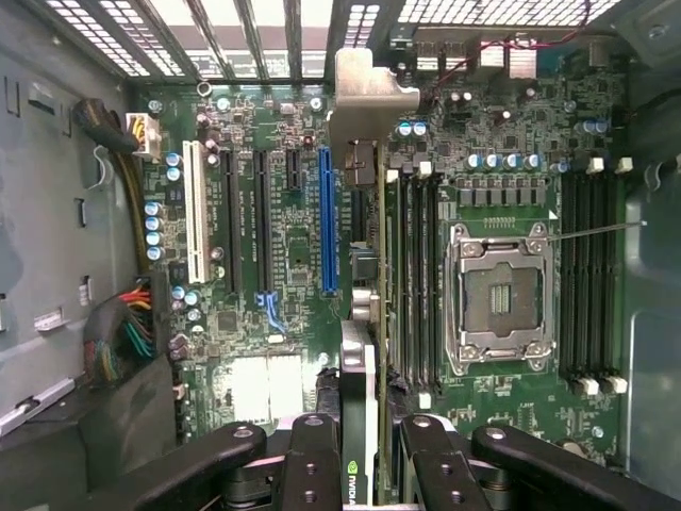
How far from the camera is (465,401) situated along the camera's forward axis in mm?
288

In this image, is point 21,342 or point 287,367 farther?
point 287,367

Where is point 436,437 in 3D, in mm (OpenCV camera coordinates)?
(23, 42, 99)

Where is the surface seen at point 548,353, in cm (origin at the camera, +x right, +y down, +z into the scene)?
(14.4, 6.5, 28.7)

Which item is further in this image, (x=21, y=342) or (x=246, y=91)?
(x=246, y=91)

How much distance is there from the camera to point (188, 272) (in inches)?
10.35

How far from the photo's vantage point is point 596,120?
280mm

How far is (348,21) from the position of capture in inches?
7.33

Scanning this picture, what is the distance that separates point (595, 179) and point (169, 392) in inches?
12.04

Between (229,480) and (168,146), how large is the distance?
0.224 m

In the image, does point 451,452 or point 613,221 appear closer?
point 451,452

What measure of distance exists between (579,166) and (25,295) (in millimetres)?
307

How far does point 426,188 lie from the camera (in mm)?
271

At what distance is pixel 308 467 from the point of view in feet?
0.275

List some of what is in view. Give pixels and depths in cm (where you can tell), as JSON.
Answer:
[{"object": "grey metal bracket", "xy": [362, 96]}, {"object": "motherboard", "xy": [288, 257], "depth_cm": 27.2}, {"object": "metal-framed processor socket", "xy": [499, 299], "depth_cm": 28.3}]

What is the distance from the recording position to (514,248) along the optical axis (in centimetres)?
28.0

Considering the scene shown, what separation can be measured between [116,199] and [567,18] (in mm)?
275

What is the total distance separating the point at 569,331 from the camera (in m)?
0.287
